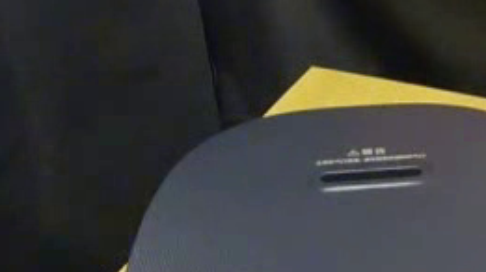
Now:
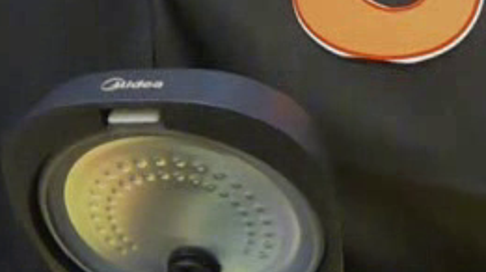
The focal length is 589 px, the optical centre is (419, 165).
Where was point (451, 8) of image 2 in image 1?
out of view
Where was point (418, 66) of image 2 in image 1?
out of view
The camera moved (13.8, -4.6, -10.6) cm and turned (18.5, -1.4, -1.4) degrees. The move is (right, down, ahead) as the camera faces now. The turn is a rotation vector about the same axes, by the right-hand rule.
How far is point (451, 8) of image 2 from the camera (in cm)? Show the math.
Match in image 1: out of view, so can't triangulate
Estimated depth ≈ 64.0 cm
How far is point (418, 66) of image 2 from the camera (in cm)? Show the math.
Match in image 1: out of view, so can't triangulate
Estimated depth ≈ 67.0 cm
